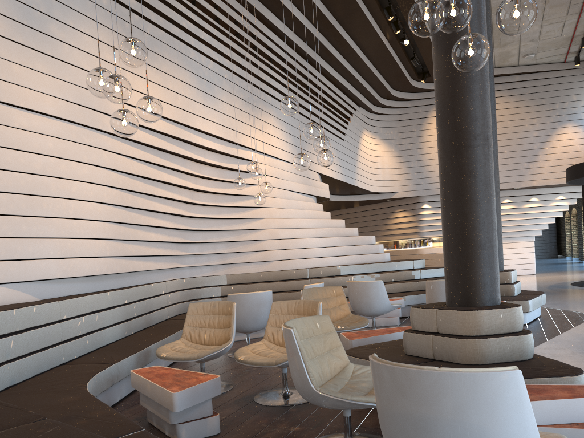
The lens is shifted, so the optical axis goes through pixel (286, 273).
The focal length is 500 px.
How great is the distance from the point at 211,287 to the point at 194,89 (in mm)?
3039

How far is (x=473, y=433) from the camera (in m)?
1.60

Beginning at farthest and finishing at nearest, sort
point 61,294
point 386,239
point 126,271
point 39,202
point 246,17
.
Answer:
point 386,239 > point 246,17 > point 126,271 > point 61,294 > point 39,202

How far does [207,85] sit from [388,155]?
957 centimetres

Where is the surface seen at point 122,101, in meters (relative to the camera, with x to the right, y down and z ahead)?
(-0.98, -1.03, 3.00)

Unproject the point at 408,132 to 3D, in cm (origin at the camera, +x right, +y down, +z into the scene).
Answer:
(374, -432, 1535)

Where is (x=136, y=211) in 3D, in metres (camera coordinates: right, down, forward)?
(-1.71, -0.70, 5.73)

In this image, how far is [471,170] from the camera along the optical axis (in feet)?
11.4

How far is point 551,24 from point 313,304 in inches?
448

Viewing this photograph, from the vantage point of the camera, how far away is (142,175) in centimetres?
572

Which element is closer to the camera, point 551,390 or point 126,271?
point 551,390

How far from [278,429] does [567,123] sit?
14821 millimetres

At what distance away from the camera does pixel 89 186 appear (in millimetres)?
4860

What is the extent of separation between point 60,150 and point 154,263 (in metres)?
2.19

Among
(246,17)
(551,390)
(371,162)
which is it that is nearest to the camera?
(551,390)

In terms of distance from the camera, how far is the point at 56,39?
4.57 meters

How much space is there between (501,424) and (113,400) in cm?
339

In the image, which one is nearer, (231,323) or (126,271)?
(231,323)

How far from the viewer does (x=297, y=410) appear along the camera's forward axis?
3753 mm

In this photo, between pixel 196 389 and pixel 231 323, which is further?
pixel 231 323

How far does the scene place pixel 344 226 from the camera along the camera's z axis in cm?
1001

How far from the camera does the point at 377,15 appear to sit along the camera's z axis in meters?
10.3

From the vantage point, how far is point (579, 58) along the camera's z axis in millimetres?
13639
